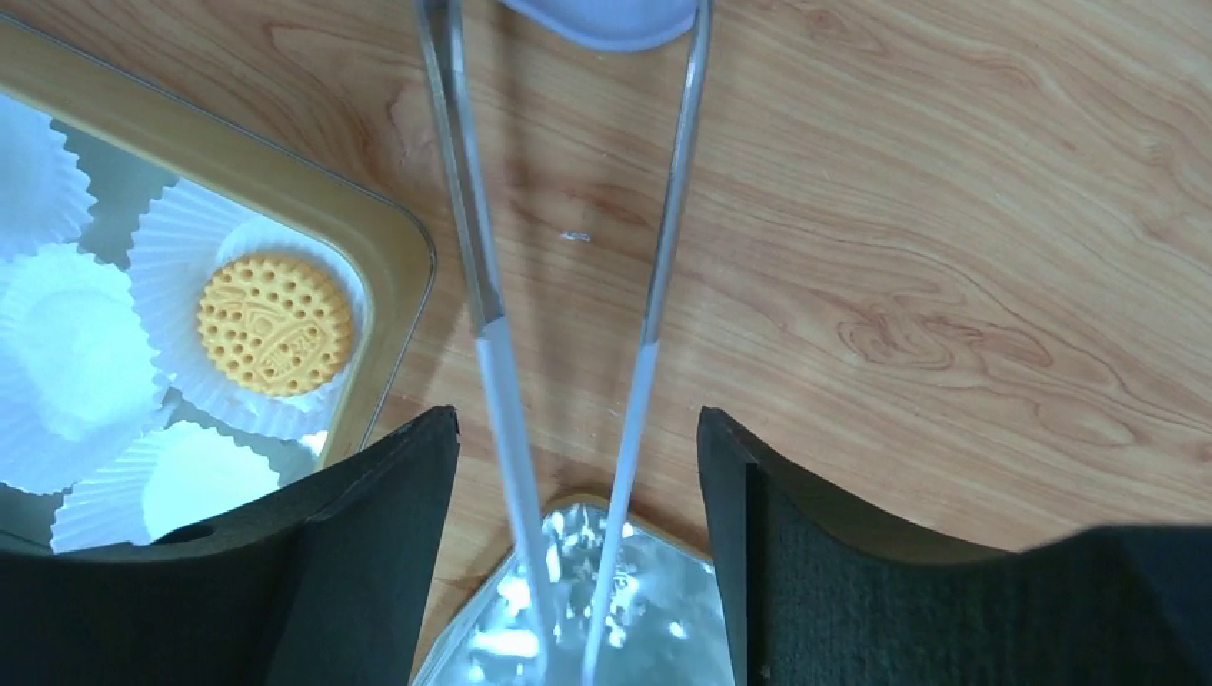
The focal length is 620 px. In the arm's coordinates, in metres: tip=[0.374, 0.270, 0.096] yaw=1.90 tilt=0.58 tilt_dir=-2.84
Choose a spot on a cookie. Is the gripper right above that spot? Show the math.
Cookie: pixel (275, 322)
Going straight down, the gripper lands at: (581, 337)
Offset right in the picture ≈ -0.098 m
Offset up in the picture ≈ 0.009 m
Picture right, in the arm's axes = (cos(yaw), sin(yaw)) = (cos(1.90), sin(1.90)) = (-0.323, 0.946)
Picture up, in the arm's axes = (-sin(yaw), cos(yaw)) = (-0.946, -0.323)
Move = offset right × picture right + offset up × picture up = -0.098 × (-0.323, 0.946) + 0.009 × (-0.946, -0.323) = (0.023, -0.096) m
New position = tip + move = (0.374, 0.270) + (0.023, -0.096) = (0.397, 0.174) m
Distance to move = √(0.023² + (-0.096)²) = 0.099 m
Lined up (within 0.02 m)? 0.099 ≥ 0.02, so no
